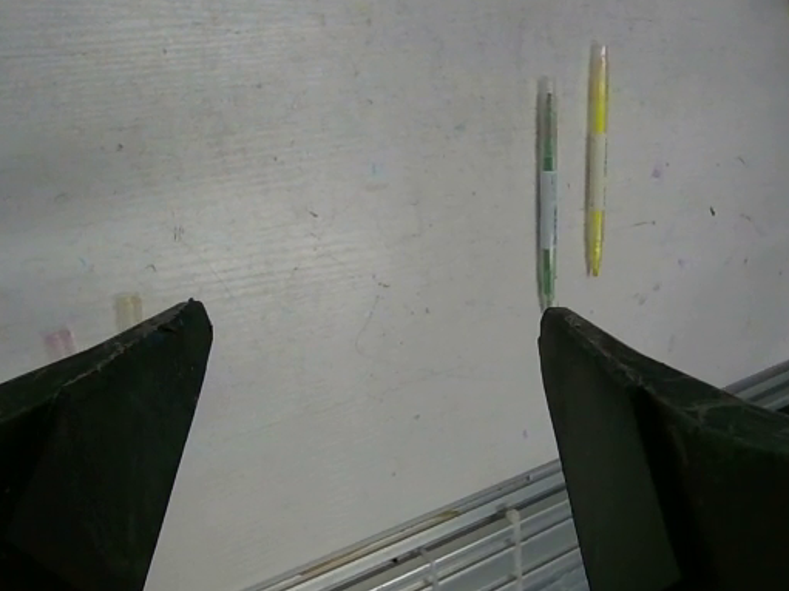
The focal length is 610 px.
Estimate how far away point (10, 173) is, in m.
0.24
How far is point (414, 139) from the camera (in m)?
0.33
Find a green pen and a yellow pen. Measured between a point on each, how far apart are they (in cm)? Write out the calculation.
Green pen: at (545, 192), depth ≈ 36.6 cm
Yellow pen: at (595, 161), depth ≈ 38.5 cm
Offset across the image ≈ 4.2 cm
Depth offset = 38.5 - 36.6 = 1.9 cm
Distance = sqrt(offset across the image^2 + depth offset^2) = sqrt(4.2^2 + 1.9^2) = 4.6 cm
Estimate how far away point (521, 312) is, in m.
0.38
